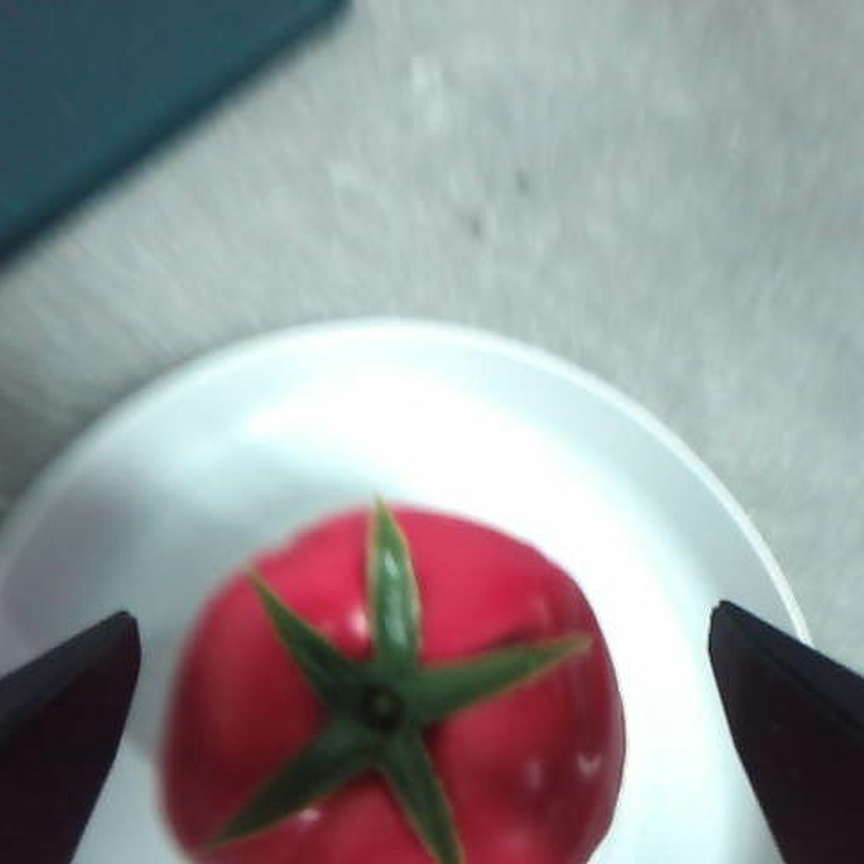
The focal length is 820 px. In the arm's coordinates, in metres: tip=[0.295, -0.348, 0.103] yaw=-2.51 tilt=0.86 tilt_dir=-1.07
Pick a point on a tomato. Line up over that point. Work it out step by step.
Tomato: at (396, 697)
Going straight down, the gripper lands at: (430, 635)
Gap right in the picture ≈ -0.005 m
Gap up in the picture ≈ -0.009 m
Picture right, in the arm's axes = (cos(yaw), sin(yaw)) = (cos(-2.51), sin(-2.51)) = (-0.807, -0.590)
Picture up, in the arm's axes = (-sin(yaw), cos(yaw)) = (0.590, -0.807)
Move = gap right * picture right + gap up * picture up = -0.005 * (-0.807, -0.590) + (-0.009) * (0.590, -0.807) = (-0.001, 0.010) m
Target = tip + move = (0.295, -0.348) + (-0.001, 0.010) = (0.294, -0.338) m
Distance to move = sqrt((-0.001)^2 + 0.010^2) = 0.010 m
Lined up before moving (within 0.02 m)? 0.010 < 0.02, so yes
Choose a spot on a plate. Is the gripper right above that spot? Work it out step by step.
Plate: at (279, 431)
Going straight down, the gripper lands at: (430, 635)
Gap right in the picture ≈ -0.029 m
Gap up in the picture ≈ 0.063 m
Picture right, in the arm's axes = (cos(yaw), sin(yaw)) = (cos(-2.51), sin(-2.51)) = (-0.807, -0.590)
Picture up, in the arm's axes = (-sin(yaw), cos(yaw)) = (0.590, -0.807)
Move = gap right * picture right + gap up * picture up = -0.029 * (-0.807, -0.590) + 0.063 * (0.590, -0.807) = (0.061, -0.034) m
Target = tip + move = (0.295, -0.348) + (0.061, -0.034) = (0.356, -0.382) m
Distance to move = sqrt(0.061^2 + (-0.034)^2) = 0.070 m
Lined up (within 0.02 m)? 0.070 >= 0.02, so no
